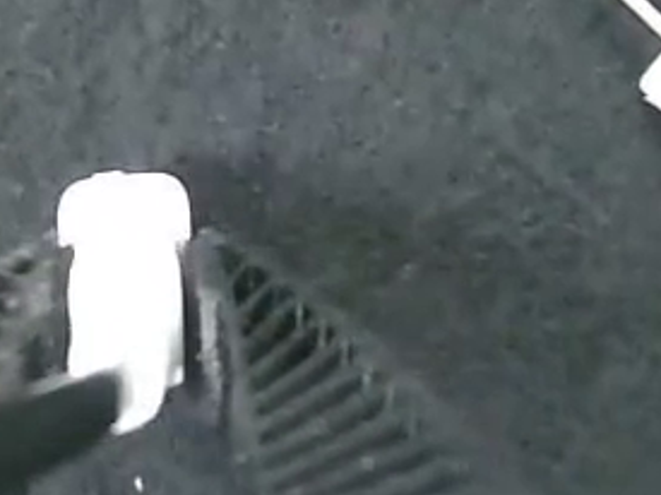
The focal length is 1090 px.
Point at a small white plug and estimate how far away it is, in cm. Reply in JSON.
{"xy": [123, 224], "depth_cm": 12.5}
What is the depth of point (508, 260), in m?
0.14
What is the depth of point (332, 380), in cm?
10.2
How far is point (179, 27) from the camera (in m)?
0.13
